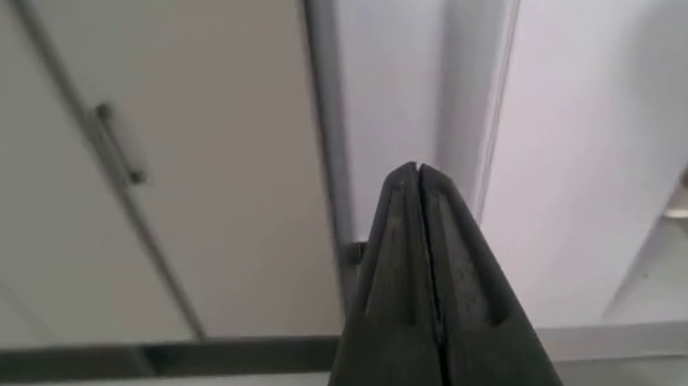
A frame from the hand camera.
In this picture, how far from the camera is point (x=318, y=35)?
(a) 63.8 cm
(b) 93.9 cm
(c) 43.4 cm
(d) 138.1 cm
c
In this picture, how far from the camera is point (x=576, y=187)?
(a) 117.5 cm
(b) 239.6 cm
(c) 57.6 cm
c
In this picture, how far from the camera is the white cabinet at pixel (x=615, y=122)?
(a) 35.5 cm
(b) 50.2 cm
b
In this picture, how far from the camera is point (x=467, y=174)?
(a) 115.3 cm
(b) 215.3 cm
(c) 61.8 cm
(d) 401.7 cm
c
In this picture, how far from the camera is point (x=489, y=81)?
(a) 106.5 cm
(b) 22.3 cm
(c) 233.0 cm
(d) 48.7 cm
d
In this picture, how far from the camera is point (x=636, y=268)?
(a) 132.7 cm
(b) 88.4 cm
b
